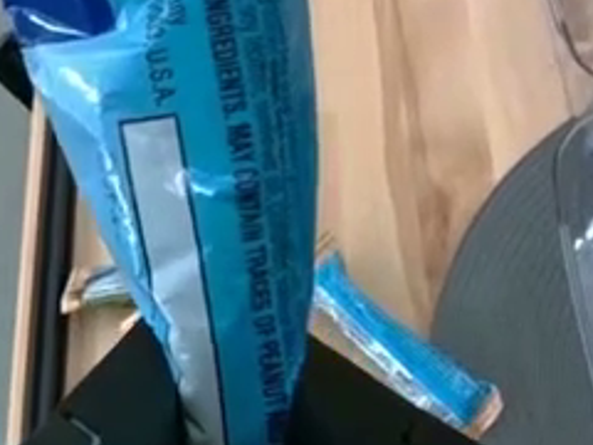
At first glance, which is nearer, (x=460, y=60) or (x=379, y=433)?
(x=379, y=433)

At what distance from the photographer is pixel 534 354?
1.462 ft

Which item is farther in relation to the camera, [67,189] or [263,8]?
[67,189]

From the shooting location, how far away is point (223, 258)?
0.079 metres

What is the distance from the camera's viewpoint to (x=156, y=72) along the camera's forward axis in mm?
73

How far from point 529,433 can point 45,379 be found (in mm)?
283

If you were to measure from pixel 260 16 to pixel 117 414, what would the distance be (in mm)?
39

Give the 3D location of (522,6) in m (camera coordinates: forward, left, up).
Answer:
(0.516, -0.134, 0.132)

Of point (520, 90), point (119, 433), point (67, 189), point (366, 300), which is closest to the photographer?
point (119, 433)

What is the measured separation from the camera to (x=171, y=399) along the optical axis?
0.078 m

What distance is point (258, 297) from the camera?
0.266 feet

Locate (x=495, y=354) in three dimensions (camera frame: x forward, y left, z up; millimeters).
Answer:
(450, -101, -69)

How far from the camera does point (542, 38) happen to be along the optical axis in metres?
0.506

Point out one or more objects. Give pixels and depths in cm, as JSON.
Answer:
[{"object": "blue bar", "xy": [174, 122], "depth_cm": 7.5}]

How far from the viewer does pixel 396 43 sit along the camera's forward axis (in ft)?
1.732

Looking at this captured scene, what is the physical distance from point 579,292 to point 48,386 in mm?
313

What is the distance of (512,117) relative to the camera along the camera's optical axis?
49.3 cm

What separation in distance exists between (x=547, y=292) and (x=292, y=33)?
1.315 ft
